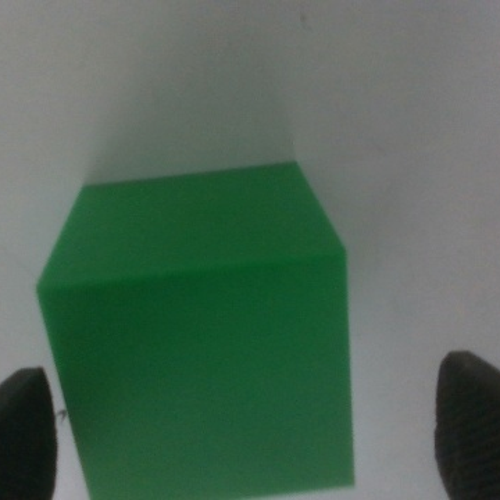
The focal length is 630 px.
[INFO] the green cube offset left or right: Left: 10 millimetres.
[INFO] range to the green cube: 99 millimetres.
